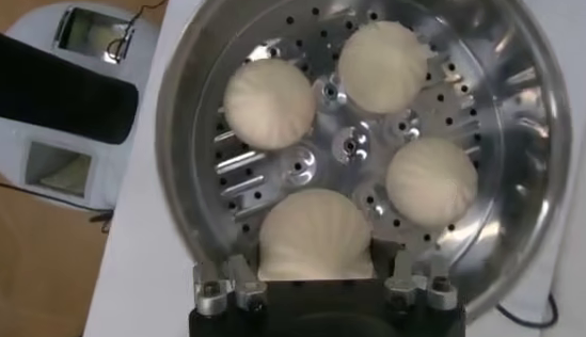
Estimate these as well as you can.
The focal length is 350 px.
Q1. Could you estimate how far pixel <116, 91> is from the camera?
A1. 93.8cm

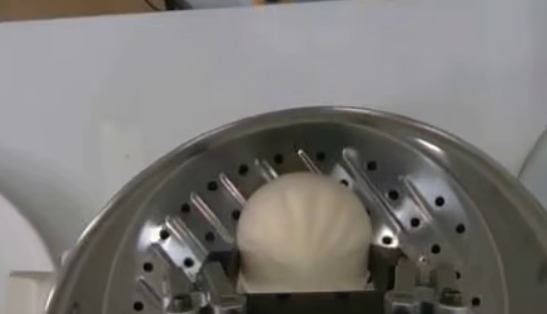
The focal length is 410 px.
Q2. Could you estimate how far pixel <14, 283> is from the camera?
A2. 23.3cm

